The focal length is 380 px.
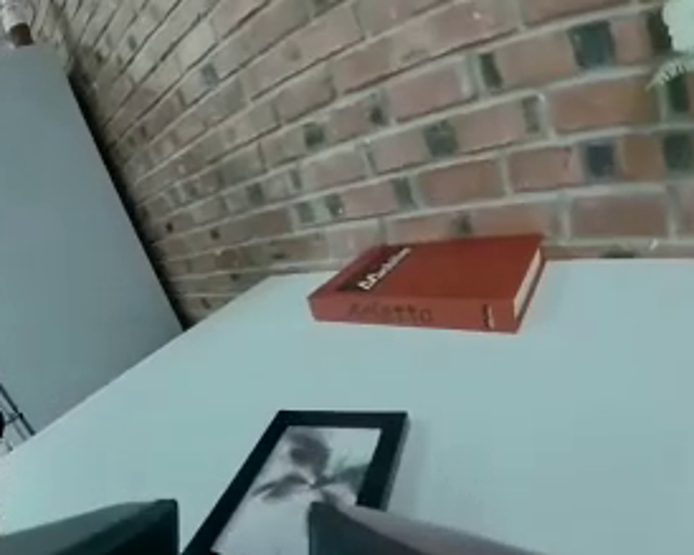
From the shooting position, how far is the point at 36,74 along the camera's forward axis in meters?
0.701

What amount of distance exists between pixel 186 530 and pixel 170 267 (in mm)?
919

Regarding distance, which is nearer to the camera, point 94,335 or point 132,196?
point 94,335

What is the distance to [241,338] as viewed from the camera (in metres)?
0.525

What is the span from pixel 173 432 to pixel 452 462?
276mm

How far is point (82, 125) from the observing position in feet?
2.618

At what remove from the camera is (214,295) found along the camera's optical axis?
0.957m

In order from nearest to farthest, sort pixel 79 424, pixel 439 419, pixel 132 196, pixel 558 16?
pixel 439 419, pixel 558 16, pixel 79 424, pixel 132 196

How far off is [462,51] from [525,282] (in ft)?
0.875

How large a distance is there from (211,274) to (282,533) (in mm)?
799

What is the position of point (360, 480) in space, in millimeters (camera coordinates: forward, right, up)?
(227, 13, -127)

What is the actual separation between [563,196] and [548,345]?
20.2 centimetres

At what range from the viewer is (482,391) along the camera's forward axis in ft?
0.967

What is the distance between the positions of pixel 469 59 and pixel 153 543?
50.8 centimetres

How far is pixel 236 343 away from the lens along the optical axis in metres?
0.514

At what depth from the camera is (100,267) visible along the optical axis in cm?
82.1

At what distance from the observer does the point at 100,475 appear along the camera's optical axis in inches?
11.91

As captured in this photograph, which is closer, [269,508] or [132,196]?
[269,508]

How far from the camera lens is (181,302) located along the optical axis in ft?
3.561

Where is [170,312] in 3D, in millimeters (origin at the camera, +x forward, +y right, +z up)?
(977, -481, -93)

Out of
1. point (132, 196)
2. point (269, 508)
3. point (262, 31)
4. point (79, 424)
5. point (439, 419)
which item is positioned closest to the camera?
point (269, 508)

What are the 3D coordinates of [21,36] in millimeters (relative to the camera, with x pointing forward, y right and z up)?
(715, -812, 688)

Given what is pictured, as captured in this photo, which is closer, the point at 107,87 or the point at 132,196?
the point at 107,87
